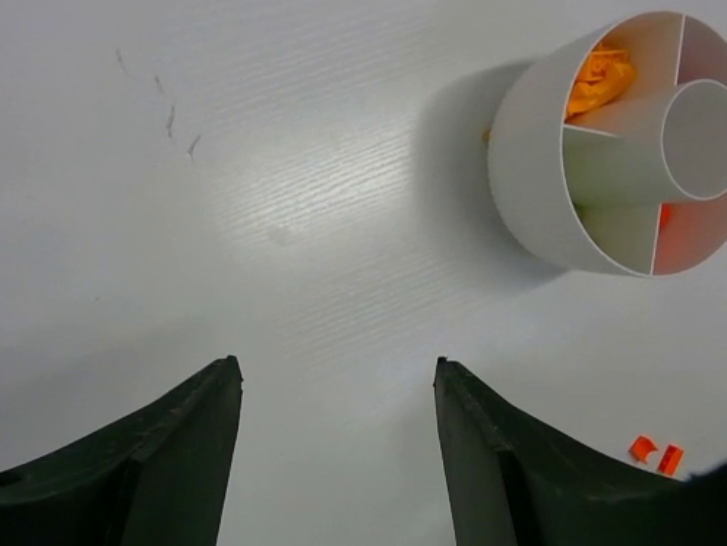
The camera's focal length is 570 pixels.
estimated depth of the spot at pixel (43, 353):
0.31 m
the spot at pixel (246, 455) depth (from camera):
0.35 m
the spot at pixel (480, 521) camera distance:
0.09 m
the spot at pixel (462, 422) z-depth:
0.11 m
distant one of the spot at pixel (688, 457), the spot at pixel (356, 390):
the spot at pixel (688, 457)
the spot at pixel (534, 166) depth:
0.32 m
